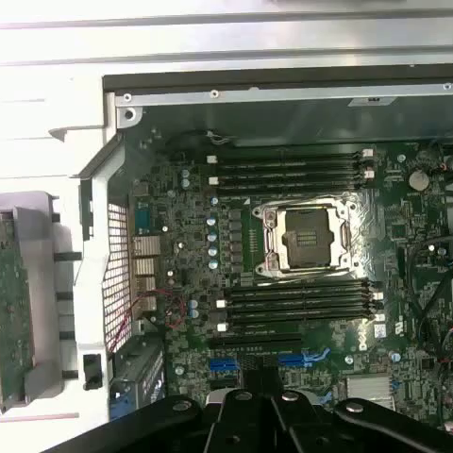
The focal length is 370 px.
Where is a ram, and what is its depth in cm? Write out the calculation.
Pixel: (9, 302)
Edge pixels: (1, 212), (19, 401)
Apparent size = sqrt((19 - 1)^2 + (401 - 212)^2) = 190 px
Actual size ≈ 16.5 cm
Depth = focal length * actual size / apparent size = 370 * 16.5 / 190 = 32.1 cm
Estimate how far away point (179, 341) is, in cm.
36.0
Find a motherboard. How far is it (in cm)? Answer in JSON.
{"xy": [316, 256], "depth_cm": 36.1}
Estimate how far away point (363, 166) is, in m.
0.355
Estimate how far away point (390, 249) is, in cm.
36.6
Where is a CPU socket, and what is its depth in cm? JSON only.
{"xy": [306, 237], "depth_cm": 36.1}
